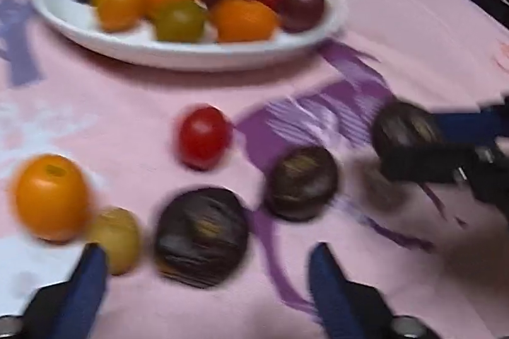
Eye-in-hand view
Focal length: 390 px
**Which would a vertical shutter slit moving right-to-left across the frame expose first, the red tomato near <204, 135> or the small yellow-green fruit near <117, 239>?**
the red tomato

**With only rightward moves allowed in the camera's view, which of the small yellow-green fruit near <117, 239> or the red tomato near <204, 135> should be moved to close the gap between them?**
the small yellow-green fruit

